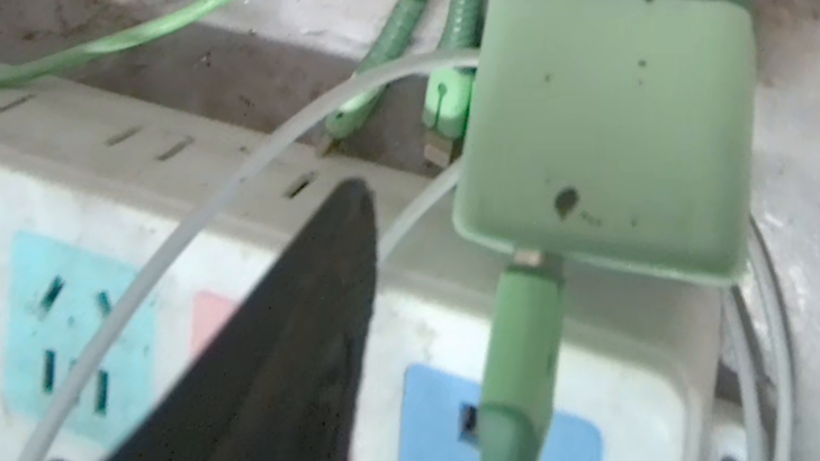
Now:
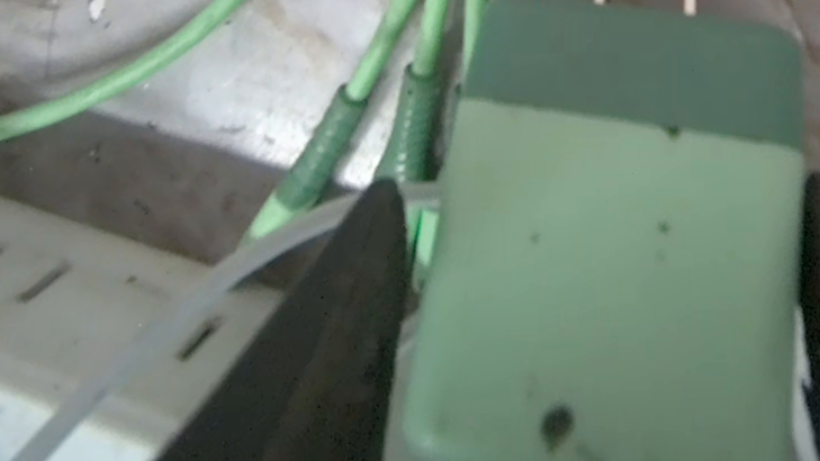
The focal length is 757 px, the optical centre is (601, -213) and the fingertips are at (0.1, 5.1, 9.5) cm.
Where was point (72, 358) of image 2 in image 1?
[201, 194]
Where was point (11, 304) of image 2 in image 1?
[152, 161]
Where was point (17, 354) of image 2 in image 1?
[161, 192]
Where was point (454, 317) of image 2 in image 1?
[488, 134]
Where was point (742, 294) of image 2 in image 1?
[705, 106]
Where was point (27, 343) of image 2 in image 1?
[167, 185]
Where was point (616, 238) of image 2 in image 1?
[608, 73]
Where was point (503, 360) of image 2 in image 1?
[525, 159]
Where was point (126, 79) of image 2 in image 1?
out of view
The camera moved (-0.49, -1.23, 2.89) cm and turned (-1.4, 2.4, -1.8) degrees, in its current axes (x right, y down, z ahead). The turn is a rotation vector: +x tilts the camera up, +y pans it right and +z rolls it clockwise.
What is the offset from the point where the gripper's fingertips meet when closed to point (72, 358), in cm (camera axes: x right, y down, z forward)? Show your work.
In image 1: (201, 194)
Lens distortion: small
Without the rotation = (201, 194) rotated by (1.4, -2.4, 1.8) degrees = (152, 166)
Parallax in y = 166 - 358 = -192 px
Pixels from centre = 166 - (-213) = 379 px
Depth = (focal length * move down - pixels from centre * move ahead) / parallax = (757 * (-1.23) - 379 * 2.89) / (-192) = (-931.11 - 1095.31) / (-192) = -2026.42 / (-192) = 10.6 cm
Right of the camera: about -7.4 cm
Down from the camera: about 7.5 cm
From the fingertips = (right, down, depth) - fingertips = (-7.4, 7.5, 10.6) - (0.1, 5.1, 9.5) = (-7.5, 2.4, 1.1) cm
Would the fingertips close on that exact spot? no
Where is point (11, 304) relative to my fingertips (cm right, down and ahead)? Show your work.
In image 1: (152, 161)
Lens distortion: small
Without the rotation = (152, 161) rotated by (1.4, -2.4, 1.8) degrees = (102, 133)
Parallax in y = 133 - 304 = -171 px
Pixels from centre = 133 - (-213) = 346 px
Depth = (focal length * move down - pixels from centre * move ahead) / parallax = (757 * (-1.23) - 346 * 2.89) / (-171) = (-931.11 - 999.94) / (-171) = -1931.05 / (-171) = 11.3 cm
Right of the camera: about -8.8 cm
Down from the camera: about 7.2 cm
From the fingertips = (right, down, depth) - fingertips = (-8.8, 7.2, 11.3) - (0.1, 5.1, 9.5) = (-8.9, 2.1, 1.8) cm
Would the fingertips close on that exact spot? no
